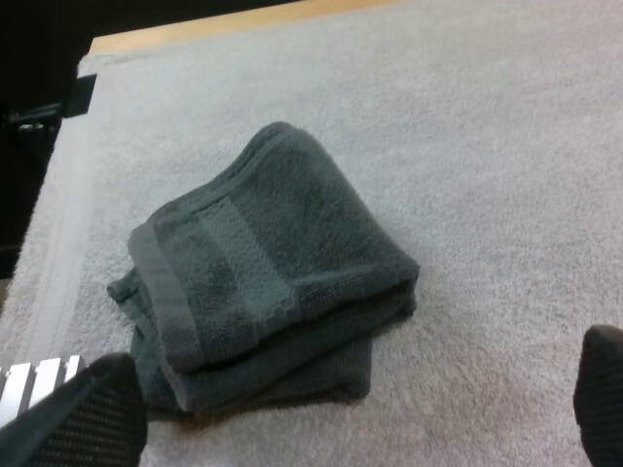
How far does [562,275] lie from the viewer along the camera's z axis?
0.375 meters

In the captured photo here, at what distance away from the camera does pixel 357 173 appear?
466 mm

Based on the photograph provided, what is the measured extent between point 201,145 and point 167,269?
0.673ft

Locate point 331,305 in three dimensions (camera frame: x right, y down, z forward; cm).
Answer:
(0.3, 3.4, 32.2)

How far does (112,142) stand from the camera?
539 millimetres

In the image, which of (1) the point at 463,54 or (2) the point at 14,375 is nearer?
(2) the point at 14,375

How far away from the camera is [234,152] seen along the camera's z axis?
506mm

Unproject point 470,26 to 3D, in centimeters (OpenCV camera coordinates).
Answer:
(14.5, -21.7, 59.6)

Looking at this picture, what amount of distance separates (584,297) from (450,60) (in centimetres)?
28.7

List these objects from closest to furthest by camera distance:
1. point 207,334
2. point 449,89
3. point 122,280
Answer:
point 207,334, point 122,280, point 449,89

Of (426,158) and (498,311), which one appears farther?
(426,158)

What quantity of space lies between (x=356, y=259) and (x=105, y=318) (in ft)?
0.592

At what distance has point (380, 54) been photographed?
58.3cm

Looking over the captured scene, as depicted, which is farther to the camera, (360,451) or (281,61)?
(281,61)

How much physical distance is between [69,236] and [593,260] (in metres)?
0.375

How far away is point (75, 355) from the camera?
1.244ft

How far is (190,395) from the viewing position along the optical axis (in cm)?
30.0

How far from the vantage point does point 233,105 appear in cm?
55.5

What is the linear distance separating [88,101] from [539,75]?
0.429m

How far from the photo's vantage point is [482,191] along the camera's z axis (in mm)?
436

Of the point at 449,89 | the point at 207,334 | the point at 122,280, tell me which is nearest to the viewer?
the point at 207,334

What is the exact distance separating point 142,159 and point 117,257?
4.51 inches

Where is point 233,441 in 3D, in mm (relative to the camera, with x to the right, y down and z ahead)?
(-50, 108, 326)
